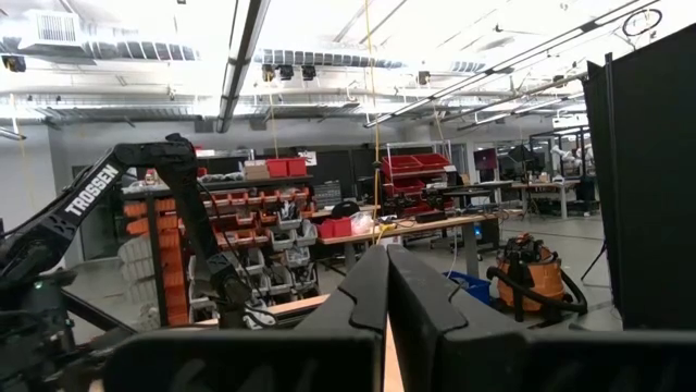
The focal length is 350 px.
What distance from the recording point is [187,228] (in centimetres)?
65.7

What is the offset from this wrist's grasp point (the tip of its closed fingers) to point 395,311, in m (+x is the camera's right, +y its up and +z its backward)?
(0.001, -0.010, 0.021)

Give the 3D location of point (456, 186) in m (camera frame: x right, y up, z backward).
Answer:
(1.400, 0.137, -4.623)

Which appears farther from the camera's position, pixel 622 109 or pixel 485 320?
pixel 622 109

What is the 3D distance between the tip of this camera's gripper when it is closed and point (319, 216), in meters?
2.486

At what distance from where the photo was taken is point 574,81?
17.605 feet

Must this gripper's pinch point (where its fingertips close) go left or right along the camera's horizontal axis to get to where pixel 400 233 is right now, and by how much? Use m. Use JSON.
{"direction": "right", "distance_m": 0.356}

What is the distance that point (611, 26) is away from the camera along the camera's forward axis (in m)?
4.343

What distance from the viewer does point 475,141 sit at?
548.1 cm

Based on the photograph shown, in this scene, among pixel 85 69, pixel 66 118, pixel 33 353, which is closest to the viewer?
pixel 33 353

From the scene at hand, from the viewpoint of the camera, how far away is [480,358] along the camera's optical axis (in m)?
0.046

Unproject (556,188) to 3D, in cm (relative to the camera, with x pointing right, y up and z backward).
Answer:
(317.8, 12.7, -538.3)

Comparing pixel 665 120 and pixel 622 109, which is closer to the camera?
pixel 665 120

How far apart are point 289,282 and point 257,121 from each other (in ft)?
11.288

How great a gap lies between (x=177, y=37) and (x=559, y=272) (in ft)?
13.134

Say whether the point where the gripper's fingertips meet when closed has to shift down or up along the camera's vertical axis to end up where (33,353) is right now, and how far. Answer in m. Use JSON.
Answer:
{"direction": "down", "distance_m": 0.182}

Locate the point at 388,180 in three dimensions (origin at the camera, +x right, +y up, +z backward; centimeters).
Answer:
(54.2, 23.3, -486.8)

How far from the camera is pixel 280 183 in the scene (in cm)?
231.5

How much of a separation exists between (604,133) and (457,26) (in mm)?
2533

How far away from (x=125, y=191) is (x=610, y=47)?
5.966 meters

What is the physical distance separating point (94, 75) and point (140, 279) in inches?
119.18

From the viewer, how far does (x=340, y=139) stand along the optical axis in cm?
532.7

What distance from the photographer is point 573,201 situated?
17.963 ft

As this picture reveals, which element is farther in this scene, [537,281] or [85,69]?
[85,69]

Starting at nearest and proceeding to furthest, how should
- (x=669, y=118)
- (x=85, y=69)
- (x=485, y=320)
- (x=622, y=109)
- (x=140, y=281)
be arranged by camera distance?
(x=485, y=320)
(x=669, y=118)
(x=622, y=109)
(x=140, y=281)
(x=85, y=69)

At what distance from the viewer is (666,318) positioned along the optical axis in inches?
77.06

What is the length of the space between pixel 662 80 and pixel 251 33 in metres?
2.833
